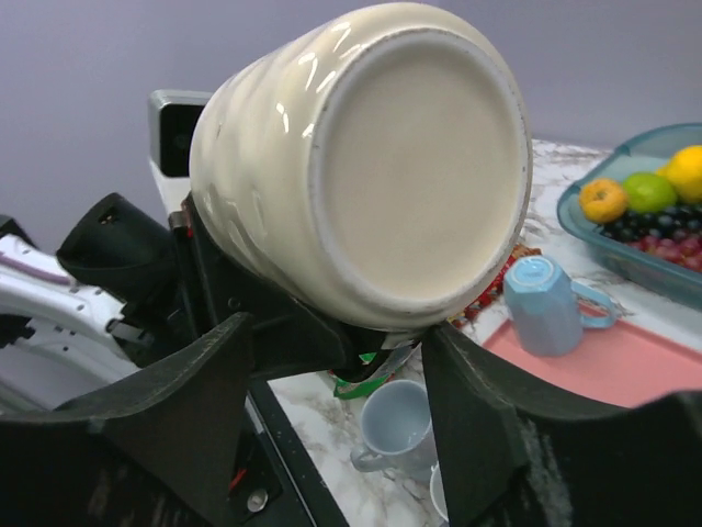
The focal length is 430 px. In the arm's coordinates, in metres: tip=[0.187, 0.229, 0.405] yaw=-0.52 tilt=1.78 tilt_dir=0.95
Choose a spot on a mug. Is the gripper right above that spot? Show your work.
Mug: at (542, 295)
Where the gripper would land: (336, 322)
Error right in the picture ≈ 0.109 m
Error up in the picture ≈ 0.247 m
Picture right, in the arm's axes = (cos(yaw), sin(yaw)) = (cos(-0.52), sin(-0.52)) = (0.868, -0.497)
Picture up, in the arm's axes = (-sin(yaw), cos(yaw)) = (0.497, 0.868)
Move = error right * picture right + error up * picture up = 0.109 * (0.868, -0.497) + 0.247 * (0.497, 0.868) = (0.217, 0.160) m
Goal = tip + move = (0.187, 0.229) + (0.217, 0.160) = (0.404, 0.389) m
Length of the move = sqrt(0.217^2 + 0.160^2) = 0.270 m
Lined up (within 0.02 m)? 0.270 >= 0.02, so no
